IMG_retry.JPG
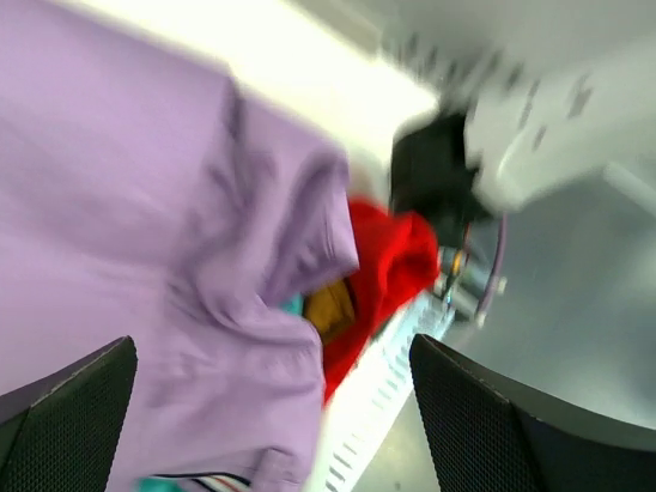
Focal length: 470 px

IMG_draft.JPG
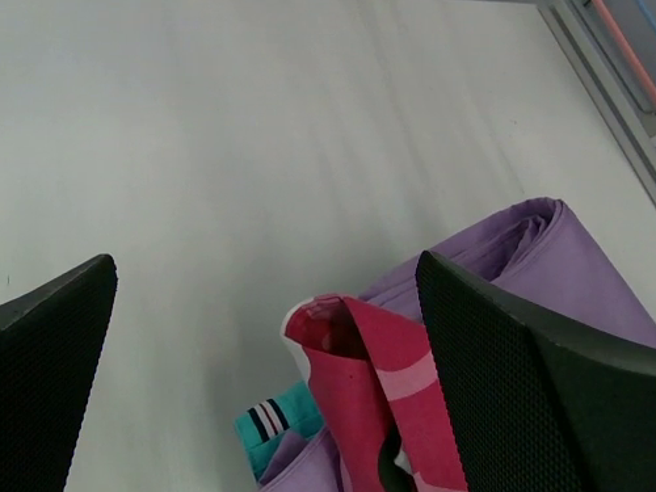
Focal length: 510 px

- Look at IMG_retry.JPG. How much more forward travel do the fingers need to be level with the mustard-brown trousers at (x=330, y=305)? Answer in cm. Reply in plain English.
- Something like 7.9 centimeters.
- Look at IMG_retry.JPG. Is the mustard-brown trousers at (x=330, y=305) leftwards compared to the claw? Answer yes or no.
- no
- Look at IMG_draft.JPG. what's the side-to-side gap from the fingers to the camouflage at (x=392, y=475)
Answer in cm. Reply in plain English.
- Maybe 6.3 centimeters to the right.
